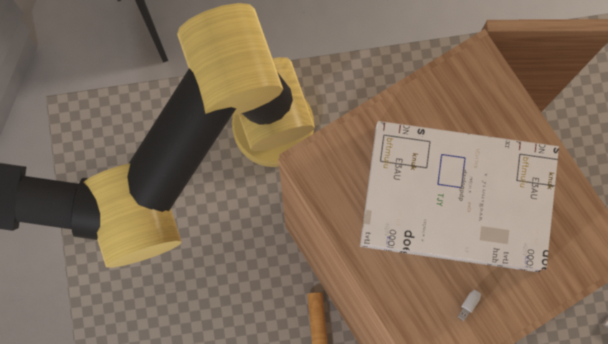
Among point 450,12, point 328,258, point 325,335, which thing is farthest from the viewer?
point 450,12

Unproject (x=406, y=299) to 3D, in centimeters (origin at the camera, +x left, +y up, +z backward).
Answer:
(-11.1, -14.0, -117.3)

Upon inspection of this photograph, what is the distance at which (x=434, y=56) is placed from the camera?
1.842 metres

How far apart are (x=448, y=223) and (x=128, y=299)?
769 millimetres

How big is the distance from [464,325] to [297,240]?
0.572 meters

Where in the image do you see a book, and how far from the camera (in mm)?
(460, 196), 1162 mm

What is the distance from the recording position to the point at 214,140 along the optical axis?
4.546ft

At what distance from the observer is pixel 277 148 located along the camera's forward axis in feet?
5.829

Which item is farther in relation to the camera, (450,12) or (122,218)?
(450,12)

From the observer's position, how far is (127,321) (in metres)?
1.760

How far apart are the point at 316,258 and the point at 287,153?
0.365 m

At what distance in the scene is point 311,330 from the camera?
174.1 cm

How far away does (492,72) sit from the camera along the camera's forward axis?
4.000 feet

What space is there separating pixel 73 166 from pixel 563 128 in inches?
32.66

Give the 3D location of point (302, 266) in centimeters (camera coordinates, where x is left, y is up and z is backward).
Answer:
(0.2, -15.7, -177.7)

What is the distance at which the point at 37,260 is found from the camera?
2.559 meters

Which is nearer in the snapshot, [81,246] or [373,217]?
[373,217]

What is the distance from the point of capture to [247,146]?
177.7 centimetres
